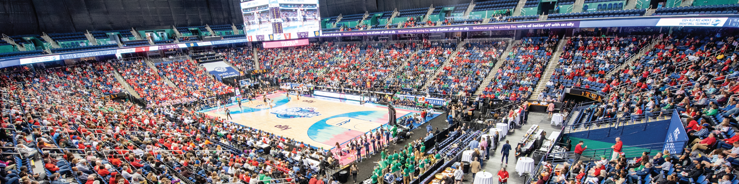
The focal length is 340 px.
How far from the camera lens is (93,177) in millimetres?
8219

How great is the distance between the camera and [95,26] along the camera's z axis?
38.5m

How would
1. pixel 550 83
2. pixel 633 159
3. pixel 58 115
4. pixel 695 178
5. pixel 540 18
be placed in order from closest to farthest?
1. pixel 695 178
2. pixel 633 159
3. pixel 58 115
4. pixel 550 83
5. pixel 540 18

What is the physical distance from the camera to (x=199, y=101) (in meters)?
30.7

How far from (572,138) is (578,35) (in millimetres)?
14347

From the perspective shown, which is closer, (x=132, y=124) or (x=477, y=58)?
(x=132, y=124)

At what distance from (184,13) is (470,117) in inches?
1573

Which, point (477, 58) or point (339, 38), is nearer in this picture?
point (477, 58)

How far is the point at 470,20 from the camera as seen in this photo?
30.5 metres

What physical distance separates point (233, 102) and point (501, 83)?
23798 mm

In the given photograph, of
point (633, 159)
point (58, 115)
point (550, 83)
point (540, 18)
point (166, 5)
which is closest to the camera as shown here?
point (633, 159)

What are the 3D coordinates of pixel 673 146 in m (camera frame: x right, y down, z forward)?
(9.52, 1.69, 10.68)

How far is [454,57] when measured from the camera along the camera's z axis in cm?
3042

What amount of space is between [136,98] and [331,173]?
25264 millimetres

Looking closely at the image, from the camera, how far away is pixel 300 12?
117ft

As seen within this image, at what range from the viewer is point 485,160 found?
13.9 m

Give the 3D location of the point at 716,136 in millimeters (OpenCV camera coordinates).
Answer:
(9643, 1248, 9484)

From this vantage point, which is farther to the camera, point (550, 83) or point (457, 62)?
point (457, 62)

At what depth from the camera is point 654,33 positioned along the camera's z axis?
891 inches

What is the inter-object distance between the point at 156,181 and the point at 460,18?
91.2ft

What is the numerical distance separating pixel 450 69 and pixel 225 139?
18679 mm

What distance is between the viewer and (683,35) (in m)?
20.9

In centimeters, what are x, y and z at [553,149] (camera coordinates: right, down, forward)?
(721, 224, 1335)
